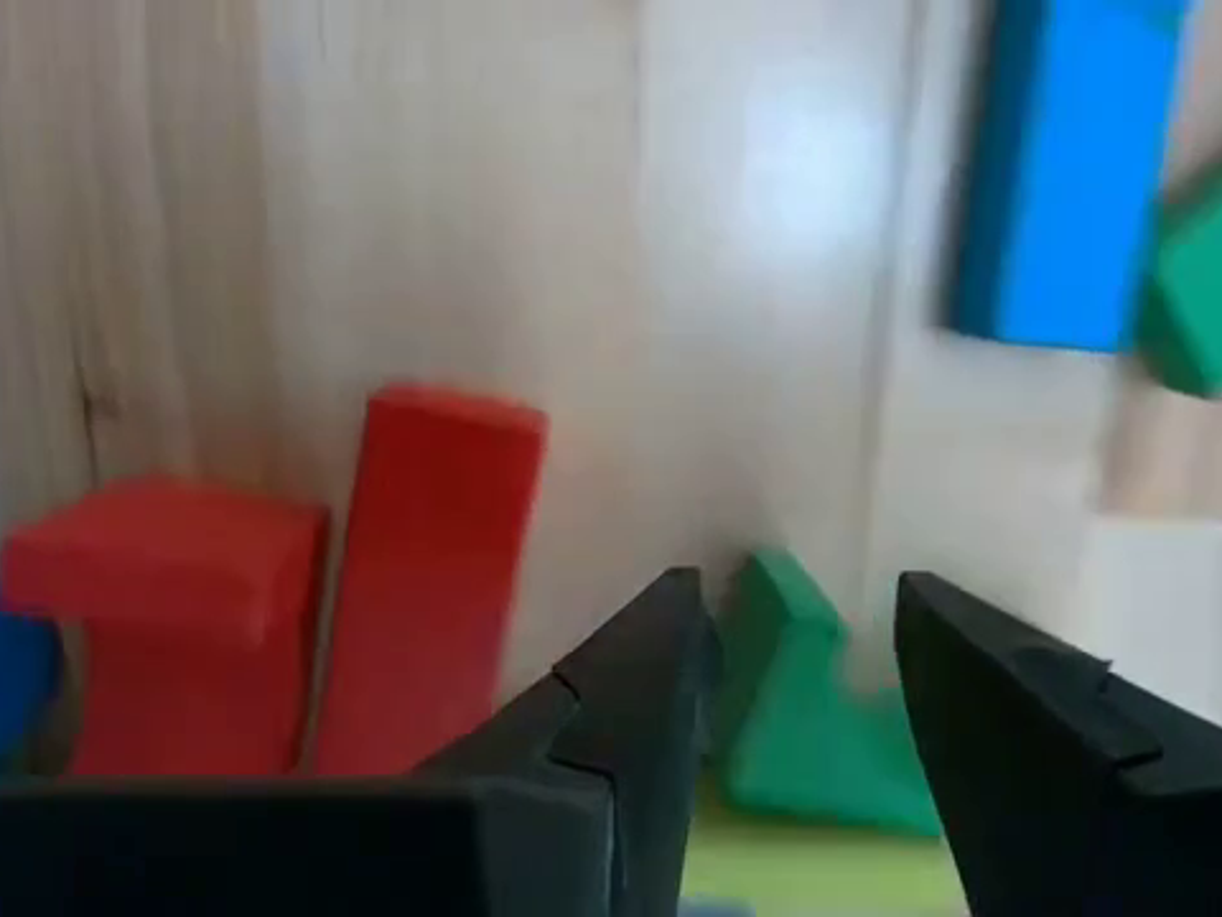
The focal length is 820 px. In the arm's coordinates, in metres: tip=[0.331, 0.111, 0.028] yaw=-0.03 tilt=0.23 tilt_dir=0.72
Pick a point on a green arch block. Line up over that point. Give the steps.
Green arch block: pixel (798, 709)
Spot straight below the gripper: (765, 544)
Error right in the image ≈ 0.001 m
Error up in the image ≈ -0.020 m
Image right, in the arm's axes = (cos(yaw), sin(yaw)) = (cos(-0.03), sin(-0.03)) = (1.000, -0.030)
Image up, in the arm's axes = (-sin(yaw), cos(yaw)) = (0.030, 1.000)
Move = error right × image right + error up × image up = 0.001 × (1.000, -0.030) + (-0.020) × (0.030, 1.000) = (0.000, -0.020) m
Goal = tip + move = (0.331, 0.111) + (0.000, -0.020) = (0.331, 0.091) m
Length of the move = √(0.000² + (-0.020)²) = 0.02000 m
Lined up already (within 0.02 m)? 0.02000 ≥ 0.02, so no
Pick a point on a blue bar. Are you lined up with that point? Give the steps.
Blue bar: pixel (1060, 166)
Spot straight below the gripper: (765, 544)
Error right in the image ≈ 0.041 m
Error up in the image ≈ 0.058 m
Image right, in the arm's axes = (cos(yaw), sin(yaw)) = (cos(-0.03), sin(-0.03)) = (1.000, -0.030)
Image up, in the arm's axes = (-sin(yaw), cos(yaw)) = (0.030, 1.000)
Move = error right × image right + error up × image up = 0.041 × (1.000, -0.030) + 0.058 × (0.030, 1.000) = (0.043, 0.057) m
Goal = tip + move = (0.331, 0.111) + (0.043, 0.057) = (0.374, 0.168) m
Length of the move = √(0.043² + 0.057²) = 0.071 m
Lined up (within 0.02 m)? 0.071 ≥ 0.02, so no
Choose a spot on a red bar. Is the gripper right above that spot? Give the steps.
Red bar: pixel (423, 612)
Spot straight below the gripper: (765, 544)
Error right in the image ≈ -0.052 m
Error up in the image ≈ -0.005 m
Image right, in the arm's axes = (cos(yaw), sin(yaw)) = (cos(-0.03), sin(-0.03)) = (1.000, -0.030)
Image up, in the arm's axes = (-sin(yaw), cos(yaw)) = (0.030, 1.000)
Move = error right × image right + error up × image up = -0.052 × (1.000, -0.030) + (-0.005) × (0.030, 1.000) = (-0.052, -0.003) m
Goal = tip + move = (0.331, 0.111) + (-0.052, -0.003) = (0.279, 0.108) m
Length of the move = √((-0.052)² + (-0.003)²) = 0.052 m
Lined up (within 0.02 m)? 0.052 ≥ 0.02, so no
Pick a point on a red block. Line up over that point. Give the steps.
Red block: pixel (156, 612)
Spot straight below the gripper: (765, 544)
Error right in the image ≈ -0.080 m
Error up in the image ≈ 0.003 m
Image right, in the arm's axes = (cos(yaw), sin(yaw)) = (cos(-0.03), sin(-0.03)) = (1.000, -0.030)
Image up, in the arm's axes = (-sin(yaw), cos(yaw)) = (0.030, 1.000)
Move = error right × image right + error up × image up = -0.080 × (1.000, -0.030) + 0.003 × (0.030, 1.000) = (-0.080, 0.005) m
Goal = tip + move = (0.331, 0.111) + (-0.080, 0.005) = (0.251, 0.116) m
Length of the move = √((-0.080)² + 0.005²) = 0.080 m
Lined up already (within 0.02 m)? 0.080 ≥ 0.02, so no
